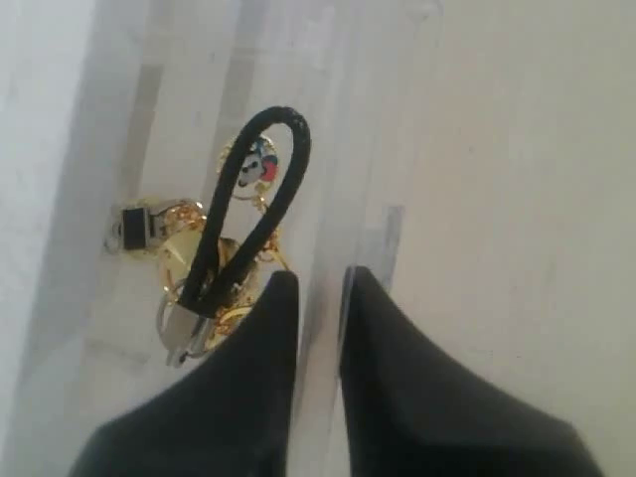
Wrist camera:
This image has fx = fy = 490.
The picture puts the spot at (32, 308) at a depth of 4.6 inches.
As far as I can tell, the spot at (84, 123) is 4.7 inches from the camera.
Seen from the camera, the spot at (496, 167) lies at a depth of 12.2 inches.
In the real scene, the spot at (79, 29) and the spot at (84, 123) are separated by 0.9 inches, point to point.
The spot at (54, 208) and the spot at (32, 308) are 1.0 inches apart.
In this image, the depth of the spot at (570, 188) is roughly 11.7 inches.
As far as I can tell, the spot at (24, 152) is 4.7 inches from the camera.
